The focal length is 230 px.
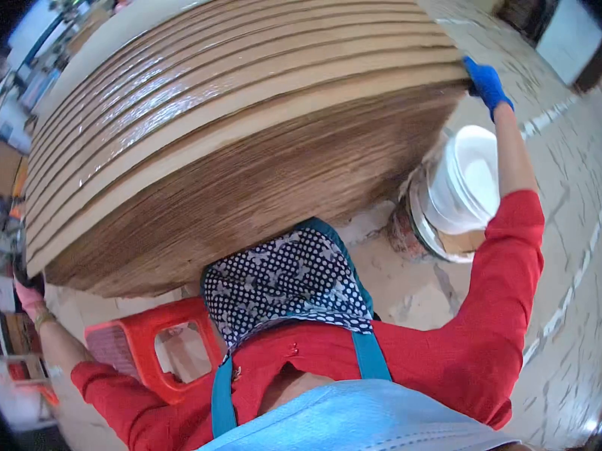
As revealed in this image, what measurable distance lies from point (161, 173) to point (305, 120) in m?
0.215

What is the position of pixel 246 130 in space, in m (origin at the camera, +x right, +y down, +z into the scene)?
(-0.074, -0.128, 0.288)

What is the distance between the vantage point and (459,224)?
42.4 centimetres

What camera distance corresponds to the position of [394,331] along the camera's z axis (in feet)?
0.830

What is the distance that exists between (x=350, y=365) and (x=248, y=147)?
11.81 inches

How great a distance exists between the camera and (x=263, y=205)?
1.605 ft

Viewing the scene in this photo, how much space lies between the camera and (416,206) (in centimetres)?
55.0

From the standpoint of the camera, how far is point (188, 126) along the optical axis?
0.275 meters

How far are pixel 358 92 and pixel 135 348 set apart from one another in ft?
2.381

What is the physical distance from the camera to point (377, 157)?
0.504m

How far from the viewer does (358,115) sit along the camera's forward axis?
0.333m

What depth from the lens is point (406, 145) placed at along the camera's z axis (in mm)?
500

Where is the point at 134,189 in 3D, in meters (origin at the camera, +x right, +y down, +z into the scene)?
(-0.234, -0.052, 0.261)

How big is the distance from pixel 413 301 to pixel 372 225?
35.0 cm

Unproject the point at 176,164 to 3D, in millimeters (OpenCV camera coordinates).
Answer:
(-169, -83, 273)

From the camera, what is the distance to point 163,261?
1.638 feet
